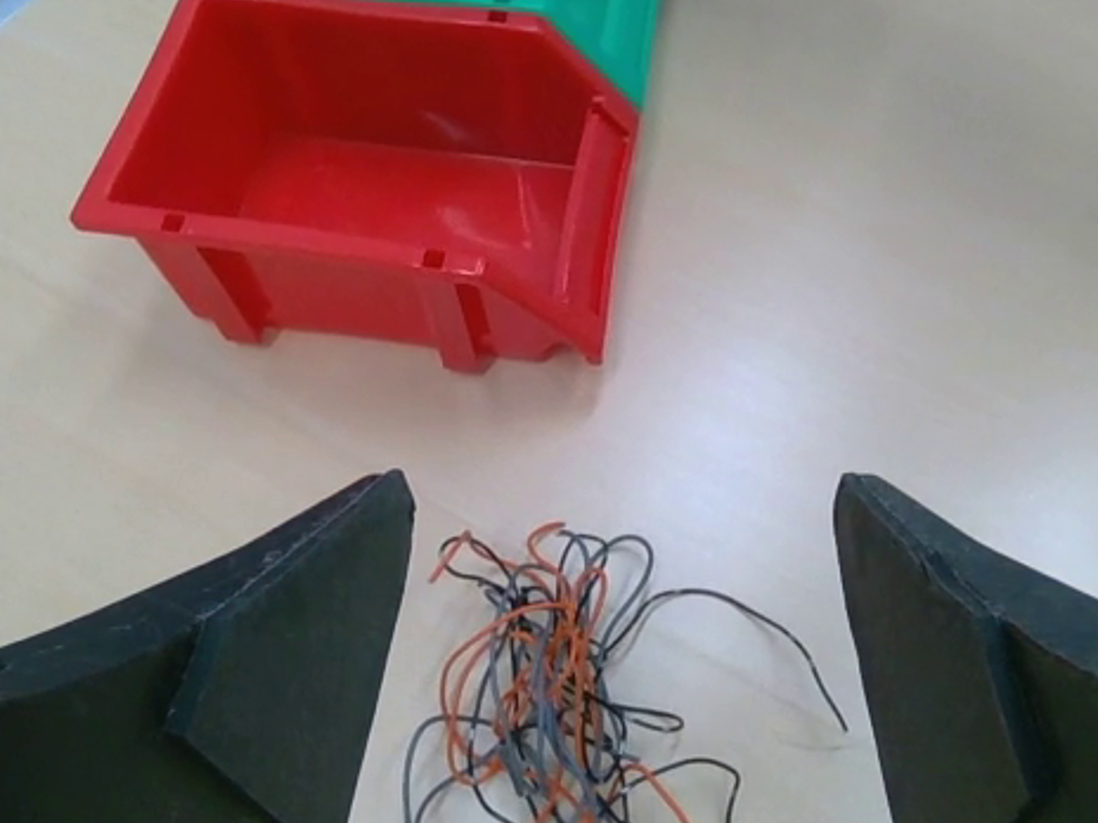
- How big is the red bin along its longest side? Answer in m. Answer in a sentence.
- Taking its longest dimension, the red bin measures about 0.185m.
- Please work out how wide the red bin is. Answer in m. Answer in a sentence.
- The physical width of the red bin comes out to 0.131m.
